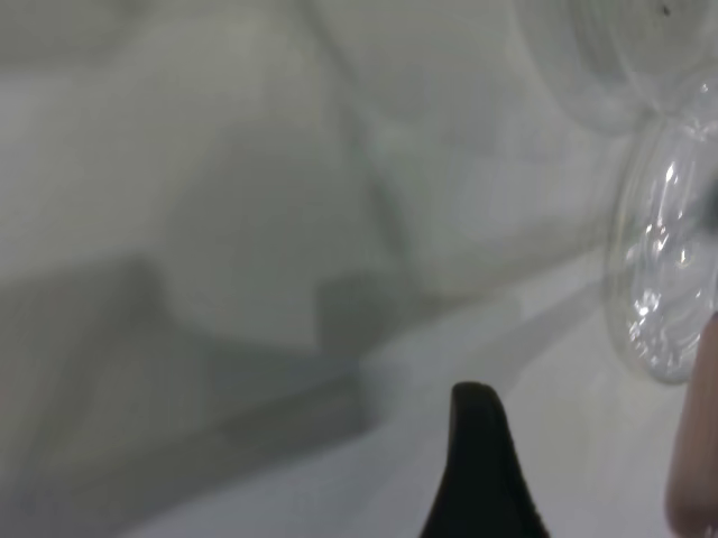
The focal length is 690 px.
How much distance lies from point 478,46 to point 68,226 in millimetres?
94

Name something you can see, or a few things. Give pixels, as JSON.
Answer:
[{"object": "handle", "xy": [698, 447]}]

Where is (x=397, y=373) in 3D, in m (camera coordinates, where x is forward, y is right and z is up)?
(0.155, 0.007, -0.022)

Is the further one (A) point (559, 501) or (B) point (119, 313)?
(A) point (559, 501)

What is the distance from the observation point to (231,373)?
126 mm

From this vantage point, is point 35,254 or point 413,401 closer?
point 35,254

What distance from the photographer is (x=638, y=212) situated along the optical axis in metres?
0.21

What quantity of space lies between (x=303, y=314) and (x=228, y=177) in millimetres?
32

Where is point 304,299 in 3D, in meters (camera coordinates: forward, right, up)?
(0.133, -0.012, -0.004)

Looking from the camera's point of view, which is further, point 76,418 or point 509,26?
point 509,26

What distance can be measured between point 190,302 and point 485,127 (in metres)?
0.08

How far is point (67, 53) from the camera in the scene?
97 mm

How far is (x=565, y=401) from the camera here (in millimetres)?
209

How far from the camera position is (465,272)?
6.46 inches

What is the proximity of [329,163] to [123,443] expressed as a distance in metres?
0.06

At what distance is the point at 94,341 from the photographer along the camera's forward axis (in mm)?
108

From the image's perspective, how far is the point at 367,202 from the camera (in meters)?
0.14

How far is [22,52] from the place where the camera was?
0.09 metres
